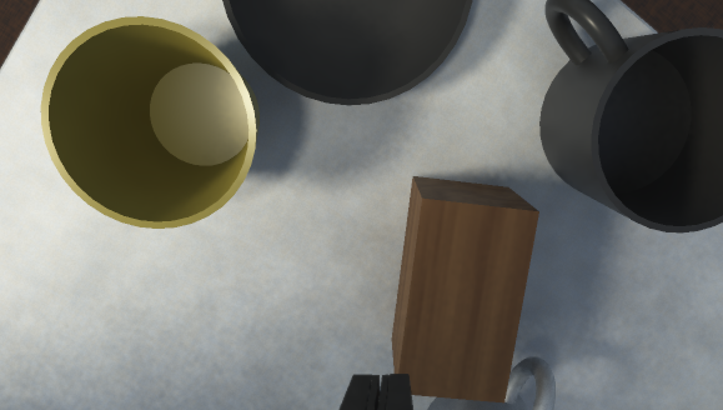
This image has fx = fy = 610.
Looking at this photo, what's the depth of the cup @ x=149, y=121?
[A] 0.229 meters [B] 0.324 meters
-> B
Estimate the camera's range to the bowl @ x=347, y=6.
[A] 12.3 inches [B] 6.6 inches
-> A
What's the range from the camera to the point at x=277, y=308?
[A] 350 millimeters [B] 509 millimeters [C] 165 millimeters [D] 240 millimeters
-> A
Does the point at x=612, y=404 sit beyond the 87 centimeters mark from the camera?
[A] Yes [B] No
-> B
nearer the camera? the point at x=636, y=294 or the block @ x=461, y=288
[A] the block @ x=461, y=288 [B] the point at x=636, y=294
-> A
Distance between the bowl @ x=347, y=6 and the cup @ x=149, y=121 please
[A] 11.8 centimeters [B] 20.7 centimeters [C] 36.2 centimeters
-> A
